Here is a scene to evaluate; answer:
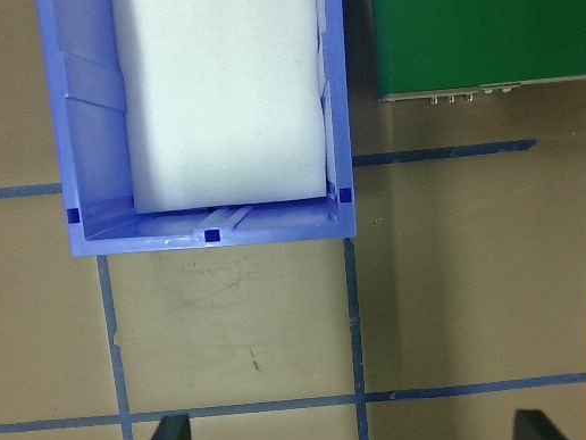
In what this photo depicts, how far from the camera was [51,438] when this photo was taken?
2.025 feet

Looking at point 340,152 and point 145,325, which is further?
point 145,325

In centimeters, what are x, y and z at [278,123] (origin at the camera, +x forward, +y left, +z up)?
(50.9, 1.4, 9.3)

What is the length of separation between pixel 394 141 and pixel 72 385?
0.457 m

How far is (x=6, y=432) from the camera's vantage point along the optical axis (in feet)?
2.031

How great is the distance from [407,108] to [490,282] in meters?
0.211

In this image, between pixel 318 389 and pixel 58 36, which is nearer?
pixel 58 36

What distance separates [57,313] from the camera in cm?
59.7

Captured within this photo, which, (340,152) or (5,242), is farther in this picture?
(5,242)

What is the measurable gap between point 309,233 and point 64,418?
1.311 ft

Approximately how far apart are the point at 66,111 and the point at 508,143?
0.426 meters

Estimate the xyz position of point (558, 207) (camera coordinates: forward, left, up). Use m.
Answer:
(0.558, -0.285, 0.013)

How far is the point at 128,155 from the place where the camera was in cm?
51.8

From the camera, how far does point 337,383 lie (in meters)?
0.594

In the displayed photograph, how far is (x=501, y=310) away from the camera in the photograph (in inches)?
22.63

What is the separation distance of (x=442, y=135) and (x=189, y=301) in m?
0.330

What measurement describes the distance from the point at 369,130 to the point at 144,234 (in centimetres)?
25.8

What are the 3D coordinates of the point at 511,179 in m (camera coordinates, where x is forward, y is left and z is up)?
(0.556, -0.234, 0.044)

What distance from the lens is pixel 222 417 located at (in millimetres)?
605

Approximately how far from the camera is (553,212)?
55.9cm

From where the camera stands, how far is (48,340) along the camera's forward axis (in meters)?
0.602
